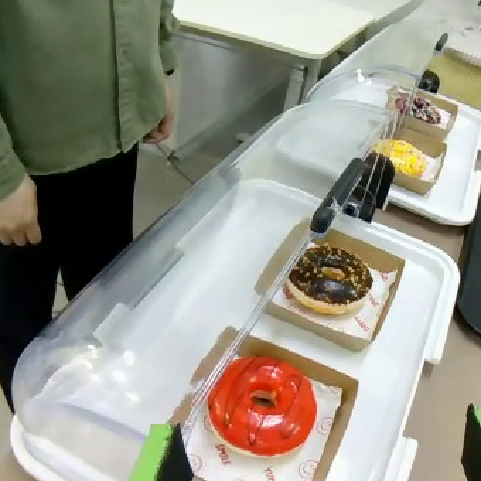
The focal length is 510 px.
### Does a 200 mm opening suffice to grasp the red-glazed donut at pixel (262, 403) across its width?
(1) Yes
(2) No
1

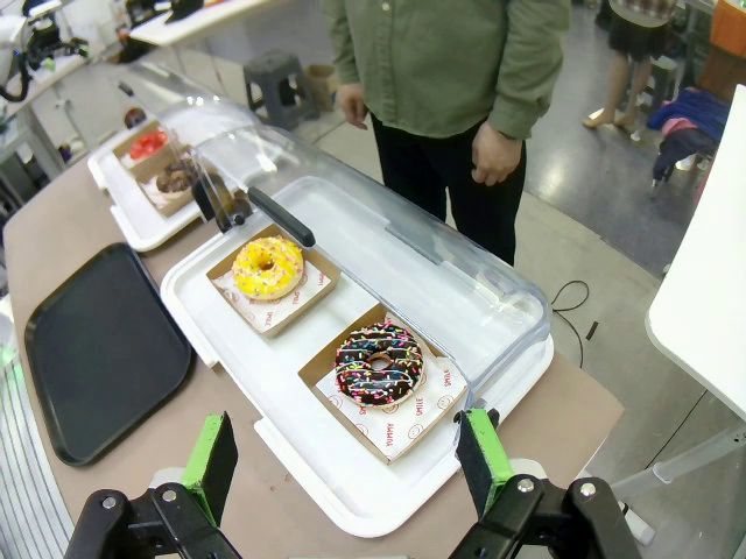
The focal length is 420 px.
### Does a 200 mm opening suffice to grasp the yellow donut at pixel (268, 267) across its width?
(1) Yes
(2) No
1

